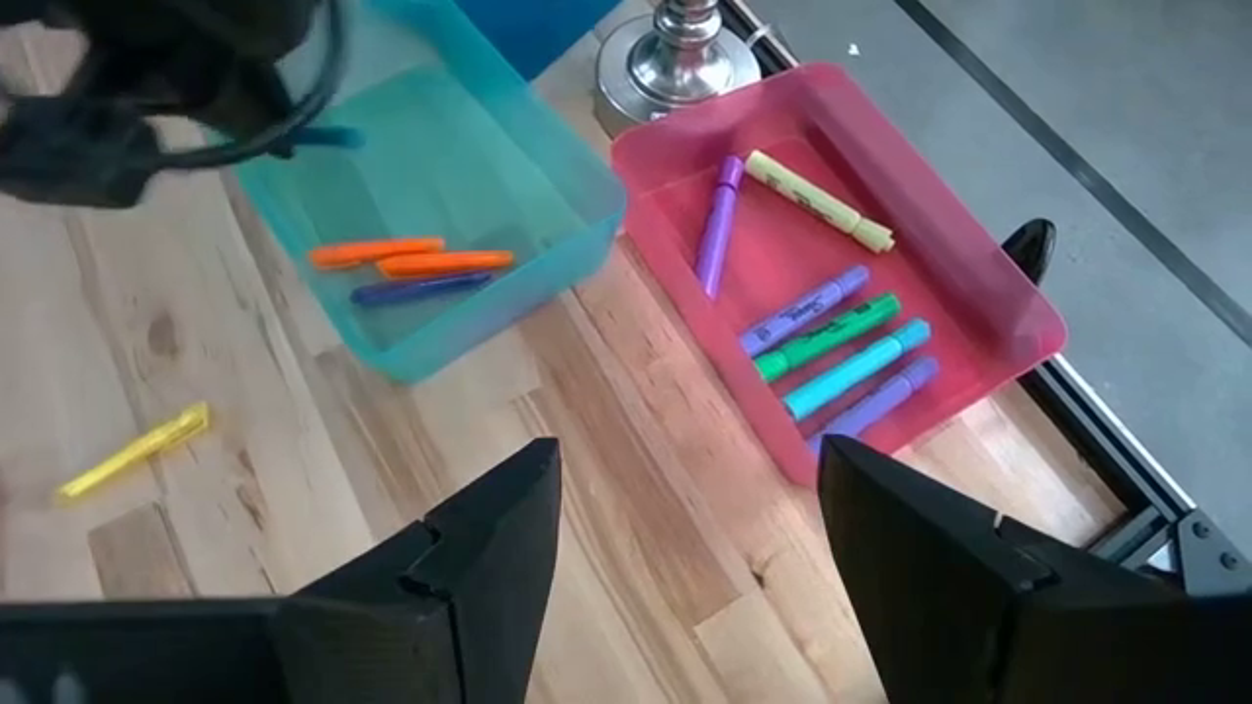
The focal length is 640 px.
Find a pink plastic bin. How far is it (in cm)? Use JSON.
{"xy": [806, 118], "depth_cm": 47.8}
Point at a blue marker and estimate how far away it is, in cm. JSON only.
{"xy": [828, 388], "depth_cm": 39.6}
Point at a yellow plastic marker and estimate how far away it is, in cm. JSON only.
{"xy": [177, 431], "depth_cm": 36.6}
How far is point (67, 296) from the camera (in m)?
0.399
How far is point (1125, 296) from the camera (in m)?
1.459
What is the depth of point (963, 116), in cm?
165.6
